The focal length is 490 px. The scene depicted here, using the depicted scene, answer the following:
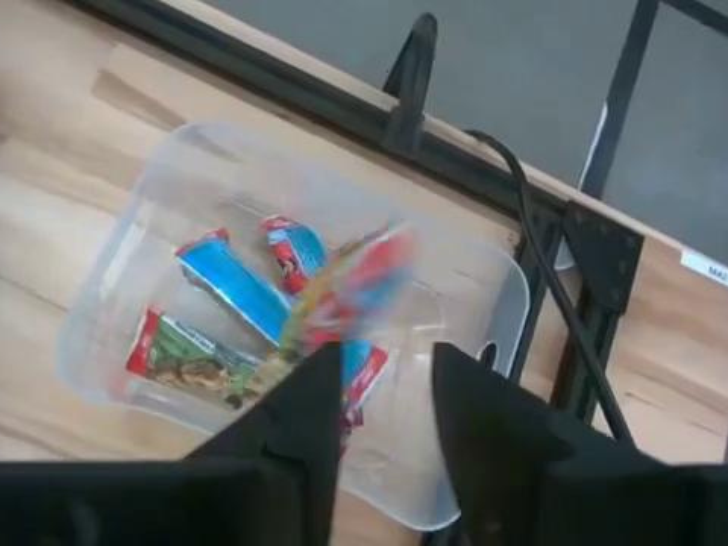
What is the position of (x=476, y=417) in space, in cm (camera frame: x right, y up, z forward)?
(1.8, -2.3, 7.9)

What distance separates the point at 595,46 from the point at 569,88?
0.189 meters

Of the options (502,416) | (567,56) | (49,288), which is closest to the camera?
(502,416)

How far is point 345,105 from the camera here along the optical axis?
1.077 feet

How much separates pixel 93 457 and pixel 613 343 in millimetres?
341

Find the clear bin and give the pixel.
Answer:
(103, 304)

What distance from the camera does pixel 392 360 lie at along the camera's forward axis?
1.034ft

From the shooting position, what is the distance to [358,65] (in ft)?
4.285

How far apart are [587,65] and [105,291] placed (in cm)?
159.4

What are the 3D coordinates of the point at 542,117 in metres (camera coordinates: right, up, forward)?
(0.502, 0.440, 1.418)

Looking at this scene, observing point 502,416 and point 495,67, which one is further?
point 495,67

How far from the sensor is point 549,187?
36.1 centimetres

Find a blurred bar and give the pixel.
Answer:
(348, 288)

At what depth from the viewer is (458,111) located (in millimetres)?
1353

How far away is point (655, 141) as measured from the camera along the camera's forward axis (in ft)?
4.945

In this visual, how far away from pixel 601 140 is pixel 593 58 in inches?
10.47

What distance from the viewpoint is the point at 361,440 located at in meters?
0.302

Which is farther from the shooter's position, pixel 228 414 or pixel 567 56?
pixel 567 56

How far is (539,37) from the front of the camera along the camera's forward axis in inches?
58.07
